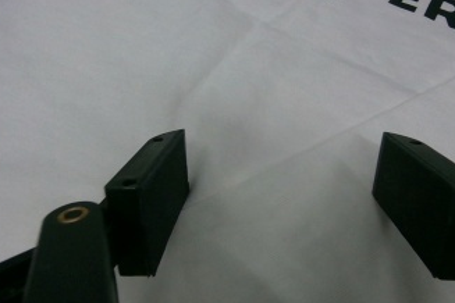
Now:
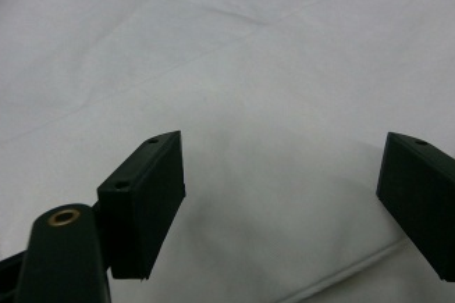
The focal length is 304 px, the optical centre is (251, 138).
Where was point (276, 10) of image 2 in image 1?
[419, 70]
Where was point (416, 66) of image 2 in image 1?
out of view
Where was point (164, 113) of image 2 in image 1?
[300, 220]
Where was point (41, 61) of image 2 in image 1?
[116, 108]
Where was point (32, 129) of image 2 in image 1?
hidden
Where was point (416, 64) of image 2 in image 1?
out of view
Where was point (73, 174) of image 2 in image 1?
out of view
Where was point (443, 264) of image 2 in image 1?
on the gripper
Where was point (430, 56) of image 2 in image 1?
out of view
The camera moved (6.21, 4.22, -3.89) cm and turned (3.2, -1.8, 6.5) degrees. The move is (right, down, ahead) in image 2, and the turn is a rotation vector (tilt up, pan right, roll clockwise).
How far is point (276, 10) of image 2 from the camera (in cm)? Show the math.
Match in image 1: (419, 70)
Lens distortion: small
Corrected for the turn = (419, 70) rotated by (-3.2, 1.8, -6.5) degrees = (422, 67)
Parallax in x = 422 - 276 = 146 px
Pixels from centre = 422 - 251 = 171 px
Depth = (focal length * move right - pixels from centre * move ahead) / parallax = (304 * 6.21 - 171 * (-3.89)) / 146 = (1887.84 - (-665.19)) / 146 = 2553.03 / 146 = 17.5 cm
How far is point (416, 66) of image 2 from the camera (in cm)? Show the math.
Match in image 1: out of view, so can't triangulate
Estimated depth ~ 14.7 cm
